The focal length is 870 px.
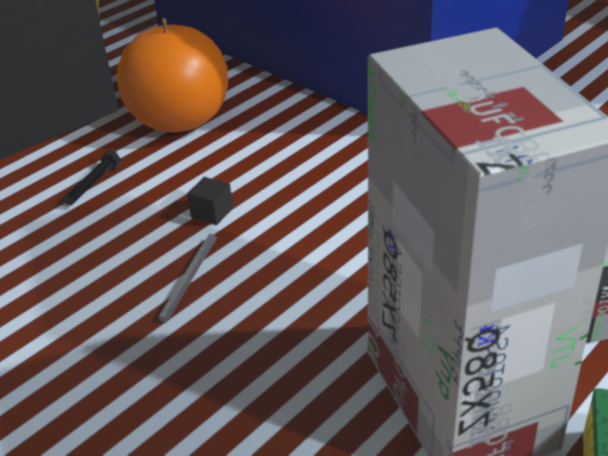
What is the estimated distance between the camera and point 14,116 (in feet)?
1.420

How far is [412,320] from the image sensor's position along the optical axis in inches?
15.39

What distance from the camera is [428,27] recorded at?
582 mm

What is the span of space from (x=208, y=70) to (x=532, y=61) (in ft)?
1.035

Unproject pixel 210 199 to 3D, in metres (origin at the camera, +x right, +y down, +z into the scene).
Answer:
(-0.059, -0.018, 0.555)

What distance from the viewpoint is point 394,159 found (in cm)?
36.1

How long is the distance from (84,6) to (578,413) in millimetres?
317

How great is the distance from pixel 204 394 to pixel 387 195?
154 mm

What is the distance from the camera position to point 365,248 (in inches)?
21.33

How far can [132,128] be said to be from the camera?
2.179 ft

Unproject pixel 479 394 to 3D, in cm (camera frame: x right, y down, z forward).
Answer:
(7.4, 7.0, 36.5)

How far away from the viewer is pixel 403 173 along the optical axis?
13.97 inches

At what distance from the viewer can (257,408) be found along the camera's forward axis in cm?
44.7

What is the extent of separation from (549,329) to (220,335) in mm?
200

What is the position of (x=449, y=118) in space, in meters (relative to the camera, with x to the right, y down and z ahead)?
(0.053, -0.040, 0.319)

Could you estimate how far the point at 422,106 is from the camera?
32.6 cm
